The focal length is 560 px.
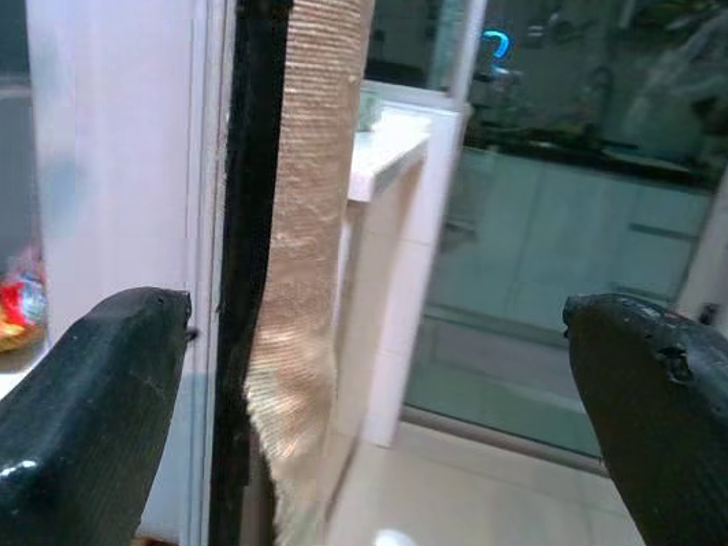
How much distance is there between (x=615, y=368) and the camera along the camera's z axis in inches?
3.37

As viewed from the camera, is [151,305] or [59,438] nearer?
[59,438]

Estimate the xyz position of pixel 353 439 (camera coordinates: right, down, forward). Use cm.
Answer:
(-2.3, 34.5, 115.3)

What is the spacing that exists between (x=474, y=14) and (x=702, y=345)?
105.9cm

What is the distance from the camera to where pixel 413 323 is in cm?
113.8

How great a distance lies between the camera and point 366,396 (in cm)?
116.9

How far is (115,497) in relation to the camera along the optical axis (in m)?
0.067

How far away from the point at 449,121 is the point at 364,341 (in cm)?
43.4

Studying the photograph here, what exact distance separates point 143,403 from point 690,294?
4.079 ft

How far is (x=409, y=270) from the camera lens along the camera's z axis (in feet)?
3.642

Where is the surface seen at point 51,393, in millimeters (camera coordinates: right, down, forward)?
(-37, 14, 63)

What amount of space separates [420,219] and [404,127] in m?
0.178

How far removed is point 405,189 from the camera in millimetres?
1061

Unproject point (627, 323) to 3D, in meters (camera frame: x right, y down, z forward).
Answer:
(0.039, 0.008, 0.084)

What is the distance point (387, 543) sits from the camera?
1.019m

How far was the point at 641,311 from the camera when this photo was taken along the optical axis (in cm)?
8.5

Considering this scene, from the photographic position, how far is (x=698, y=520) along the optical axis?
2.79 inches

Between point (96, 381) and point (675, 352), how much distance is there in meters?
0.074
